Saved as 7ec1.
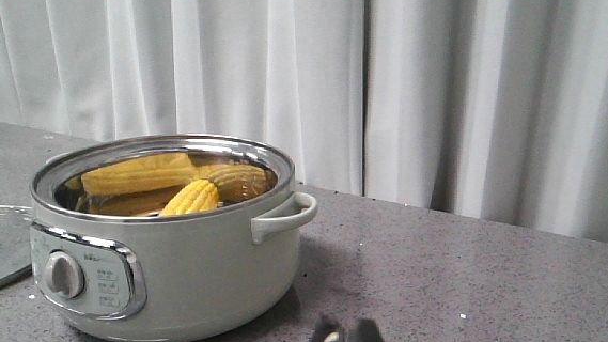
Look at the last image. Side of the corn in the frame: left.
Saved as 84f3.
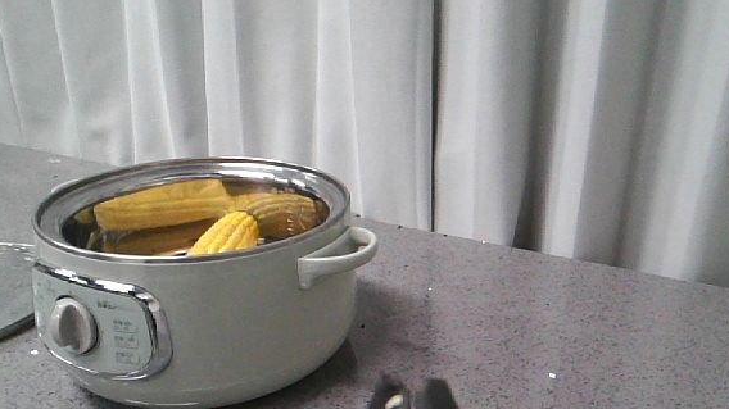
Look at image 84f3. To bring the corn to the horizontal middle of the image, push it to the right.
